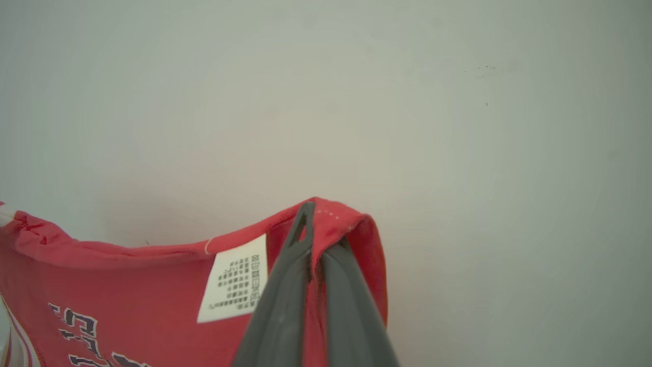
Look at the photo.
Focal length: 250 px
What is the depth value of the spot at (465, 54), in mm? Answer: 187 millimeters.
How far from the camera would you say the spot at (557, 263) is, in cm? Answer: 20.3 centimeters.
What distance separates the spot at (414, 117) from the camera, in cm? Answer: 21.0 centimeters.
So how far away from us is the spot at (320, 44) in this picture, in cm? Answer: 22.0 centimeters.
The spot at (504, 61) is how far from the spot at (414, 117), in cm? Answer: 7.3 centimeters.
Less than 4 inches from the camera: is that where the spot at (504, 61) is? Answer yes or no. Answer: No.
